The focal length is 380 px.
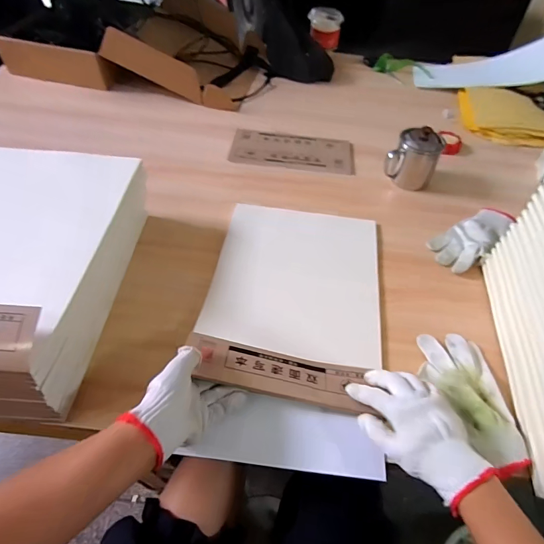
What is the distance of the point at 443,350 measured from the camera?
512 mm

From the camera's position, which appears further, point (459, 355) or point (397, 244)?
point (397, 244)

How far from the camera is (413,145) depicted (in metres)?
0.73

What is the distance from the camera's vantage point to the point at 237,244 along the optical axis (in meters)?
0.63

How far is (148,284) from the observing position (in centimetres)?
62.5

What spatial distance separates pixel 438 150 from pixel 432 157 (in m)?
0.02

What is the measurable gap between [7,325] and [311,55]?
0.98m

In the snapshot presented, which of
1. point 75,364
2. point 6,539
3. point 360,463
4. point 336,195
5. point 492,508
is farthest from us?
point 336,195

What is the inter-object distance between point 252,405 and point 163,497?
215mm

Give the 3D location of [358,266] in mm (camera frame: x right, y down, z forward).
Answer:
(146, -7, 629)

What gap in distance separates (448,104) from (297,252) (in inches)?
27.06

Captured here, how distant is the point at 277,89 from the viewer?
1.03 meters

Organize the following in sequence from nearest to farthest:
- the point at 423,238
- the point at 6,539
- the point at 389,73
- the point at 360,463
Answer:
the point at 6,539 → the point at 360,463 → the point at 423,238 → the point at 389,73

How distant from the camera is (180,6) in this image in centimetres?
116.6

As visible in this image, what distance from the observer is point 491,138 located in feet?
2.97

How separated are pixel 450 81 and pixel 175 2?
2.691 feet

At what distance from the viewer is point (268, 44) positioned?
3.603 feet

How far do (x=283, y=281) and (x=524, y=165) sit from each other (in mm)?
650

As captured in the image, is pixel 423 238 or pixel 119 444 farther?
pixel 423 238

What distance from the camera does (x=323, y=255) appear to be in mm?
646

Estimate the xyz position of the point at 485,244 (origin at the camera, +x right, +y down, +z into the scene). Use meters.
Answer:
(0.373, -0.046, 0.637)

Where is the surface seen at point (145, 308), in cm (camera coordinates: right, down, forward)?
(-19.7, 5.9, 60.0)

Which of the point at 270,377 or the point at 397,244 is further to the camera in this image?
the point at 397,244
